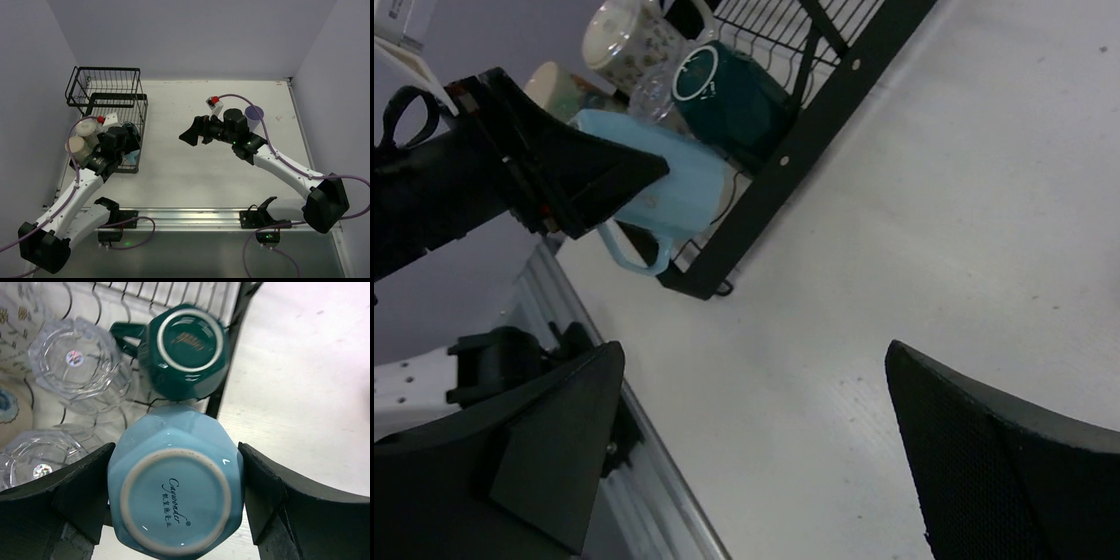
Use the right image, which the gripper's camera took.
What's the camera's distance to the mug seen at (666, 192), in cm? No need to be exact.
about 34cm

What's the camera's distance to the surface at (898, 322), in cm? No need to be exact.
about 35cm

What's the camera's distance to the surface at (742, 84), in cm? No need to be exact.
about 34cm

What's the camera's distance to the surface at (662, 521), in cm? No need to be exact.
about 42cm

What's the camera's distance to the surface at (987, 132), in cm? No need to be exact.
about 34cm

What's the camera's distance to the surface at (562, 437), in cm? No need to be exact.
about 10cm

